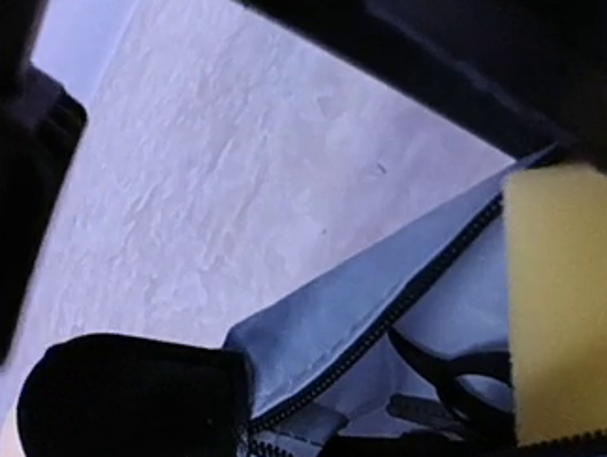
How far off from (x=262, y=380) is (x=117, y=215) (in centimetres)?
36.8

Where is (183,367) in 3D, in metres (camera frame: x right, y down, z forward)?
(-0.020, 0.023, 0.107)

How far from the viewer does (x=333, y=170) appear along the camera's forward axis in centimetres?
28.1

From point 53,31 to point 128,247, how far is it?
277 millimetres

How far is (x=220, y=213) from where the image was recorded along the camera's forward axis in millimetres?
345

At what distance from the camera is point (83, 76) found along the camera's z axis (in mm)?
611

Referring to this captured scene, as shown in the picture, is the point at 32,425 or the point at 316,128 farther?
the point at 316,128

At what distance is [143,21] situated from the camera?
539 millimetres

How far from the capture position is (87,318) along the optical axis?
0.455 metres

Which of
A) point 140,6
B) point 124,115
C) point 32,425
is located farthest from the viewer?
point 140,6

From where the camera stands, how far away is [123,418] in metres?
0.101

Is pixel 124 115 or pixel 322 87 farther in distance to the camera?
pixel 124 115

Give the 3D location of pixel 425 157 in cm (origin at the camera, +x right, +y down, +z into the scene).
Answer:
(4.5, -2.6, 24.0)

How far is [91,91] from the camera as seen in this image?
0.620m

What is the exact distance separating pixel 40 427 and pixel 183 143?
32.1 centimetres

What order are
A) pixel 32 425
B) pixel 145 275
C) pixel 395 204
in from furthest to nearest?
pixel 145 275 → pixel 395 204 → pixel 32 425

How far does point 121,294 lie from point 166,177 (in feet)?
0.264

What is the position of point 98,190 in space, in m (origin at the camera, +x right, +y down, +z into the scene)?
(-0.160, -0.027, 0.503)

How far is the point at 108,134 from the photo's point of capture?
52.1 cm

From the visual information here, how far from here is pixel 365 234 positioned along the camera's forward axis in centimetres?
25.4

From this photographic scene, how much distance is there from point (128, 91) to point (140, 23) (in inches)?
2.86

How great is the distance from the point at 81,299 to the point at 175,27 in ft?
0.690

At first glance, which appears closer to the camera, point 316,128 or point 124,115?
point 316,128
